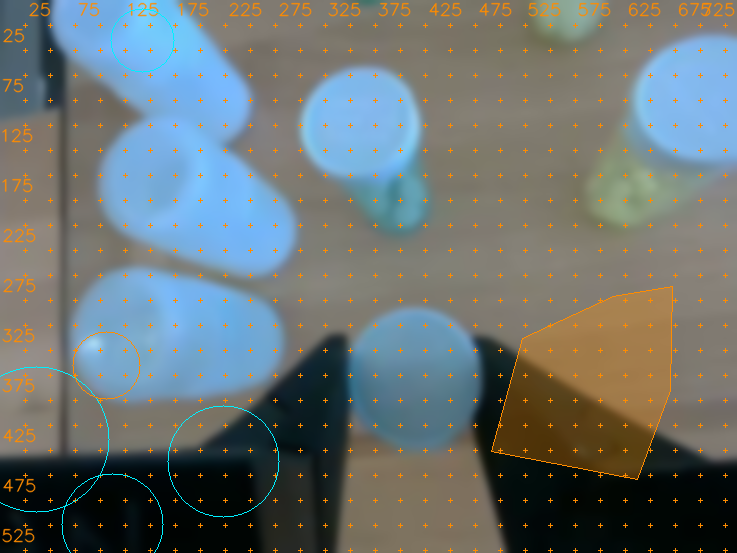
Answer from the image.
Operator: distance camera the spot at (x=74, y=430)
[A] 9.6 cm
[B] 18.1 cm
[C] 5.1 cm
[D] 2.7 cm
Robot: [B] 18.1 cm
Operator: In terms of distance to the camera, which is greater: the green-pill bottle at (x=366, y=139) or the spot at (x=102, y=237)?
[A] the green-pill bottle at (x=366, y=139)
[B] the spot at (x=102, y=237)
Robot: [B] the spot at (x=102, y=237)
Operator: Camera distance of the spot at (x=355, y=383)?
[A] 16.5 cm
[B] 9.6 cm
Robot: [B] 9.6 cm
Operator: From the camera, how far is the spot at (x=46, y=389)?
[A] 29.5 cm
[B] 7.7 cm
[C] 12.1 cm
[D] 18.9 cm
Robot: [D] 18.9 cm
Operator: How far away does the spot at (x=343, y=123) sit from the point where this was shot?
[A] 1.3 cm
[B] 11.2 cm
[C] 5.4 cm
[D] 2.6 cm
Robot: [B] 11.2 cm
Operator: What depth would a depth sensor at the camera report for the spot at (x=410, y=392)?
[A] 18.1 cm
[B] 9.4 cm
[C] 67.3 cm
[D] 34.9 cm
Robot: [B] 9.4 cm
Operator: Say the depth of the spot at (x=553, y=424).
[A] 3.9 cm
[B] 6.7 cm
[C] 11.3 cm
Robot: [B] 6.7 cm
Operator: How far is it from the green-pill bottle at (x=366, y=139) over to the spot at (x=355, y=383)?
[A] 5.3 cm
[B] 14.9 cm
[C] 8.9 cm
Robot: [A] 5.3 cm
